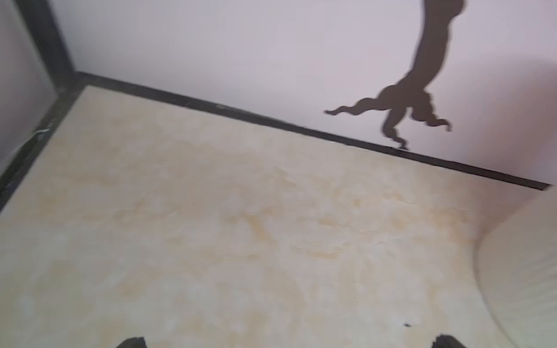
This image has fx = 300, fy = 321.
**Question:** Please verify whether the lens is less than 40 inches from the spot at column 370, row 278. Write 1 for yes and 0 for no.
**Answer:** 1

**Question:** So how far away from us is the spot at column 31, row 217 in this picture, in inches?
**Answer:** around 14.9 inches

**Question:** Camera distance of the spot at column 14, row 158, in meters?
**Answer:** around 0.451 meters

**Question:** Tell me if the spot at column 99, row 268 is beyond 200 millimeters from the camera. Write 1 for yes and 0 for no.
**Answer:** 1

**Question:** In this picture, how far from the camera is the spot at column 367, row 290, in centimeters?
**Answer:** around 41.0 centimeters

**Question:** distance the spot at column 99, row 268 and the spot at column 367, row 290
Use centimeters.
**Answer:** around 34.7 centimeters

